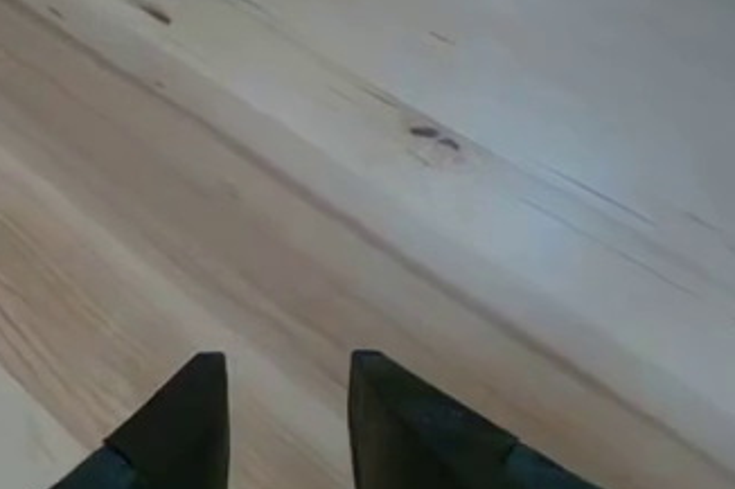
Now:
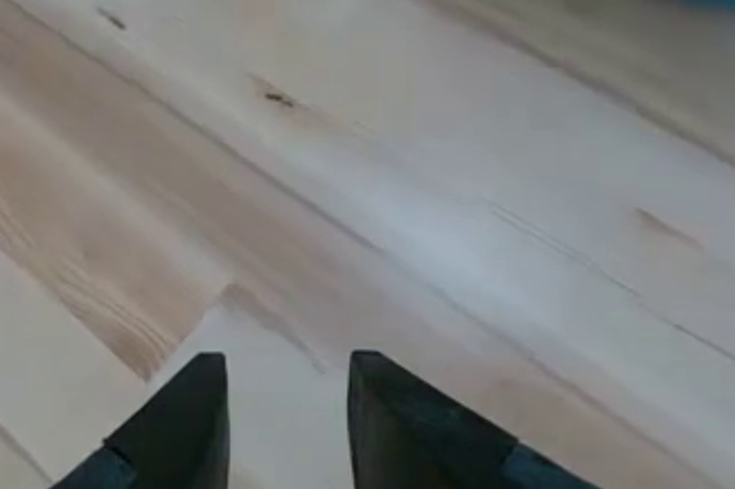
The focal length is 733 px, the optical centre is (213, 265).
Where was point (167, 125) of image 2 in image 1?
[251, 184]
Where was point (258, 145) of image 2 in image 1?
[405, 219]
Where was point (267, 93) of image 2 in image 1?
[412, 126]
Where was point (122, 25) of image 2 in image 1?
[164, 18]
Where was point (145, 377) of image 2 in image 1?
out of view
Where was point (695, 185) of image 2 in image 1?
out of view
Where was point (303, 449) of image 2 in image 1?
out of view
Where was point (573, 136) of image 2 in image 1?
out of view
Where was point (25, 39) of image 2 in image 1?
[23, 49]
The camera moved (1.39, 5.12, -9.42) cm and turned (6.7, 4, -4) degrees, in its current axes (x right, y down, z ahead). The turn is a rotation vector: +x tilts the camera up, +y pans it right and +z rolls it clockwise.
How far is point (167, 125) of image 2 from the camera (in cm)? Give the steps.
Match in image 1: (251, 184)
Lens distortion: small
Corrected for the turn = (251, 184) rotated by (-6.7, -4, 4) degrees = (202, 271)
Disparity in y = 271 - 125 = 146 px
Pixels from centre = 271 - 265 = 6 px
Depth = (focal length · move down - pixels from centre · move ahead) / disparity = (733 · 5.12 - 6 · (-9.42)) / 146 = (3752.96 - (-56.52)) / 146 = 3809.48 / 146 = 26.1 cm
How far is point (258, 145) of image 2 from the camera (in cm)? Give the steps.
Match in image 1: (405, 219)
Lens distortion: small
Corrected for the turn = (405, 219) rotated by (-6.7, -4, 4) degrees = (351, 316)
Disparity in y = 316 - 145 = 171 px
Pixels from centre = 316 - 265 = 51 px
Depth = (focal length · move down - pixels from centre · move ahead) / disparity = (733 · 5.12 - 51 · (-9.42)) / 171 = (3752.96 - (-480.42)) / 171 = 4233.38 / 171 = 24.8 cm
